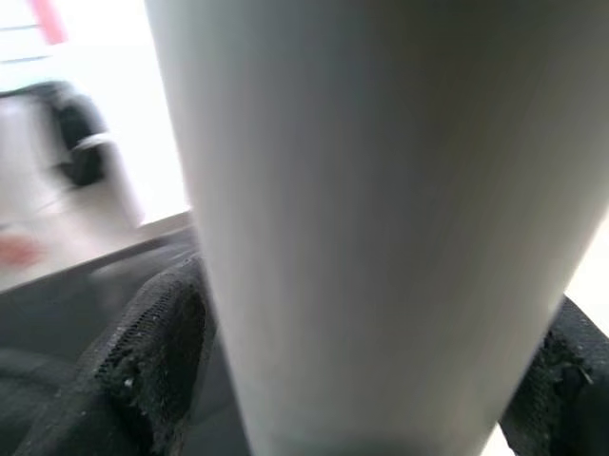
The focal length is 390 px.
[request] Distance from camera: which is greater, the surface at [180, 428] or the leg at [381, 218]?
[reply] the surface at [180, 428]
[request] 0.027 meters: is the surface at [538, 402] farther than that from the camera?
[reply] yes
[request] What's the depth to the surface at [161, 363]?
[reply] 6.4 centimeters
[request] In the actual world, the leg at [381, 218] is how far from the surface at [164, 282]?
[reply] 4.8 centimeters
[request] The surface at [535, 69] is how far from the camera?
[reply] 3.5 centimeters
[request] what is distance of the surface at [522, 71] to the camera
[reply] 3.5 centimeters
